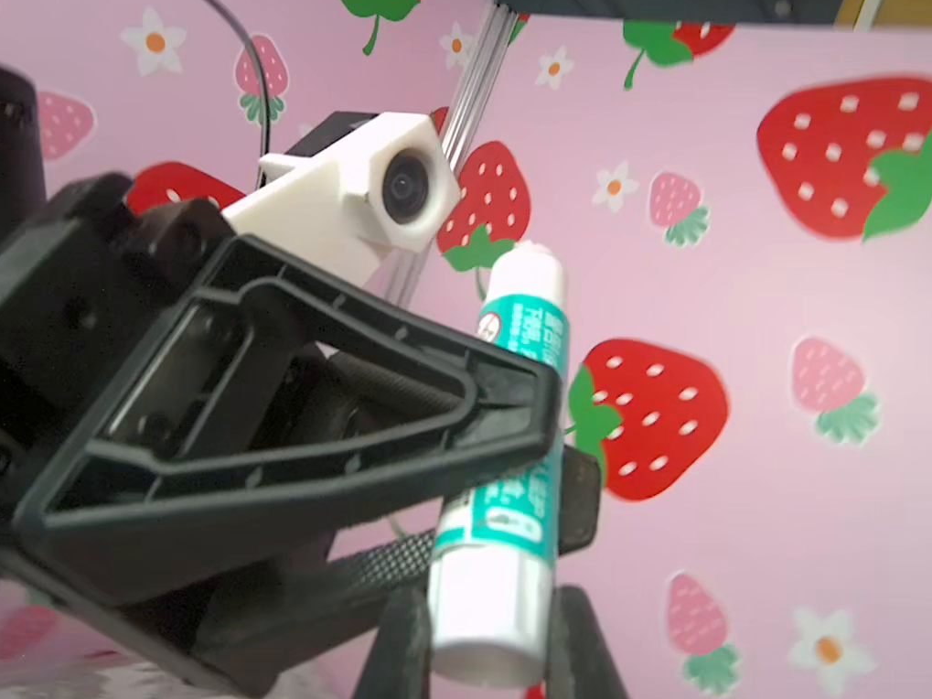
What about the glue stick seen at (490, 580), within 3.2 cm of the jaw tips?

Yes.

